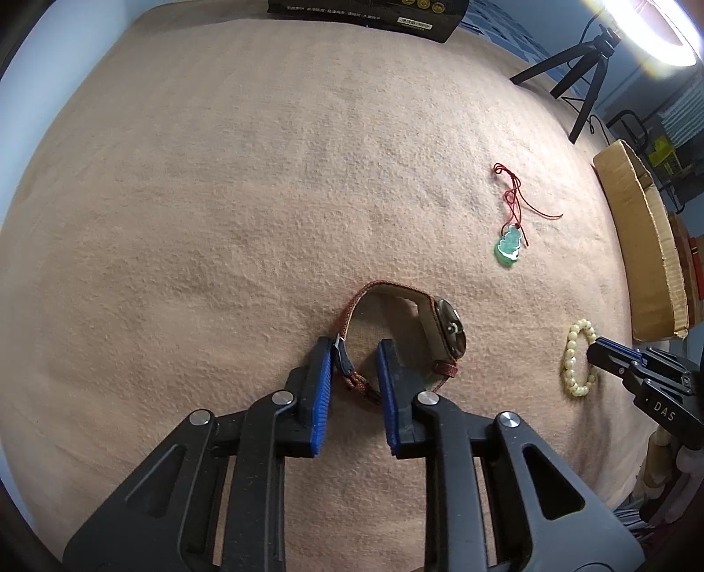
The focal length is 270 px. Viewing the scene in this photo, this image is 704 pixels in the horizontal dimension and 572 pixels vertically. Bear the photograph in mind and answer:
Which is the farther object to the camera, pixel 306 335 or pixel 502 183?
pixel 502 183

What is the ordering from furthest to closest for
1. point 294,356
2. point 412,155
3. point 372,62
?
point 372,62
point 412,155
point 294,356

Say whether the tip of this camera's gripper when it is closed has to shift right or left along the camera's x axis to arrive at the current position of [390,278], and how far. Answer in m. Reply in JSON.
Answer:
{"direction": "right", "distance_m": 0.019}

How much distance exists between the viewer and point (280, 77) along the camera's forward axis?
16.2cm

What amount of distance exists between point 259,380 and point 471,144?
0.212 metres

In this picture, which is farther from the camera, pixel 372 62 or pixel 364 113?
pixel 372 62

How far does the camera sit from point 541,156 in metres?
0.203

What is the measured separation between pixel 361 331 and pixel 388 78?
206mm

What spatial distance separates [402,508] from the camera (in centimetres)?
10.5

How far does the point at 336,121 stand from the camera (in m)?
0.157

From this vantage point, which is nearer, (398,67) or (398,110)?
(398,110)

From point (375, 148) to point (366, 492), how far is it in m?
0.197

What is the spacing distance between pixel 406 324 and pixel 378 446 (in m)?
0.063

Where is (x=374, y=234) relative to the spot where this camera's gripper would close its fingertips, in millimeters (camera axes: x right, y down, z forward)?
(11, -57, 9)

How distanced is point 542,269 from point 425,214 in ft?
0.326

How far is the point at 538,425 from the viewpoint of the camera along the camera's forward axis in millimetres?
129

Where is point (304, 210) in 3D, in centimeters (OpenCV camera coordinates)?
(-2.5, -3.5, 13.6)

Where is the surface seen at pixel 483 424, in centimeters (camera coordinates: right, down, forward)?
(4.0, 4.6, 6.8)

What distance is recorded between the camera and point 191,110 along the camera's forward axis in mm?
139

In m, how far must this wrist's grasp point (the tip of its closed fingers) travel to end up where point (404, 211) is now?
0.080

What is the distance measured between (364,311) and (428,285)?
3.8cm

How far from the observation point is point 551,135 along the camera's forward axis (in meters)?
0.228

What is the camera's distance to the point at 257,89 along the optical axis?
15.5 cm

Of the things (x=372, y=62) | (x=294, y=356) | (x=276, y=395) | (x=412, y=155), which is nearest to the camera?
(x=276, y=395)

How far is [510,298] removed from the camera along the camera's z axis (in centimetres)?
14.7

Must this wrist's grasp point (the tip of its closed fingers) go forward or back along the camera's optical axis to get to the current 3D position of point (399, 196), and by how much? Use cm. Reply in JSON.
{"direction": "forward", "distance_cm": 1.9}

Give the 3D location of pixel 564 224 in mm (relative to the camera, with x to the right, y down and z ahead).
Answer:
(186, -46, 181)
